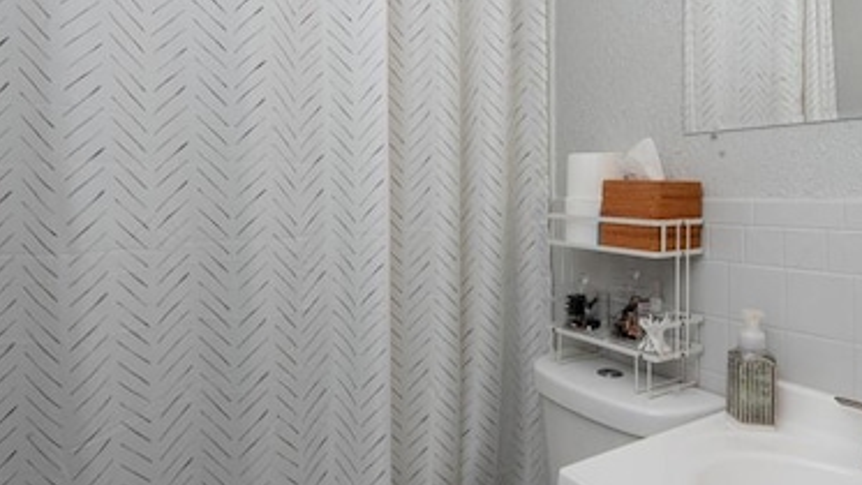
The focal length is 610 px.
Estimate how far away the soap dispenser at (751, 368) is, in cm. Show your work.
Edges: (751, 309), (751, 425)
True size ≈ 18.7 cm
Size in pixels = 425 - 309 = 116 px
Depth = focal length × true size / size in pixels = 610 × 18.7 / 116 = 98.3 cm
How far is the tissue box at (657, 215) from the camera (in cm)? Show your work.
Edges: (600, 214), (703, 214)
True size ≈ 19.0 cm
Size in pixels = 703 - 600 = 103 px
Depth = focal length × true size / size in pixels = 610 × 19.0 / 103 = 112.5 cm
